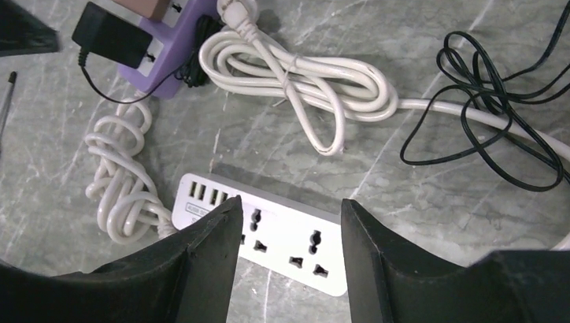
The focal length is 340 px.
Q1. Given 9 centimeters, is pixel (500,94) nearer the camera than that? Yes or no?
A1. No.

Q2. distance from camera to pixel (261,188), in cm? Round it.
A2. 29

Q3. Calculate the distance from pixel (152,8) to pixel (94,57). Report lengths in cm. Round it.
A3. 14

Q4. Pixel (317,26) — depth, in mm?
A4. 279

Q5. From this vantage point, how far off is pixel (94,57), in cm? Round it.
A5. 39

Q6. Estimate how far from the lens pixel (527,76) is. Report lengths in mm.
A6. 214

